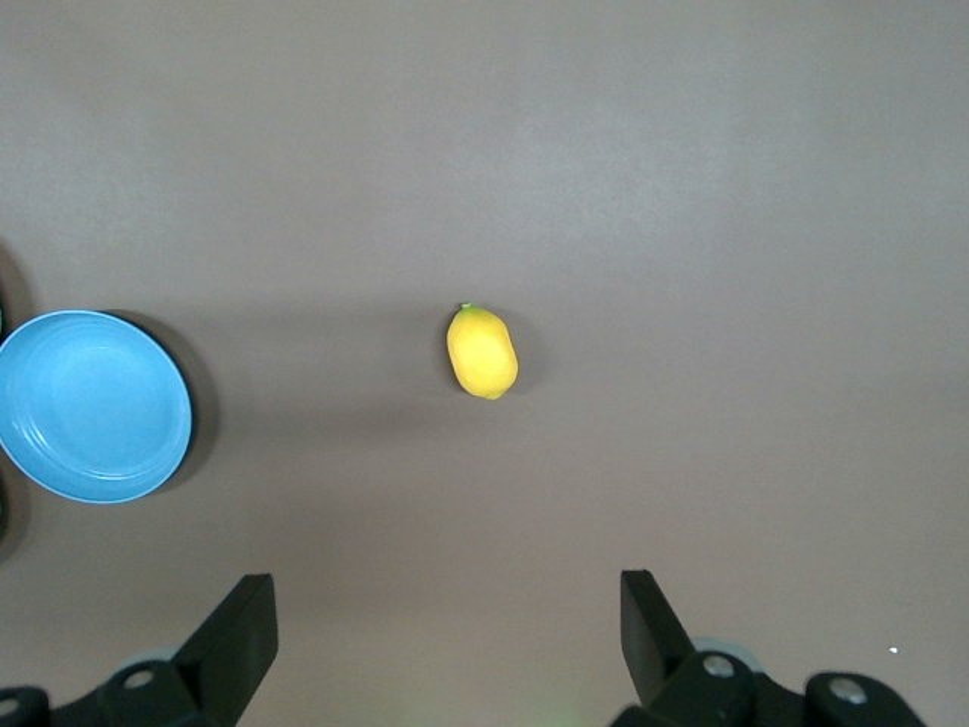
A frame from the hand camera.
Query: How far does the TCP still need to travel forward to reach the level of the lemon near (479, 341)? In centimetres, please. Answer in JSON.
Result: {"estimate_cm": 37.1}
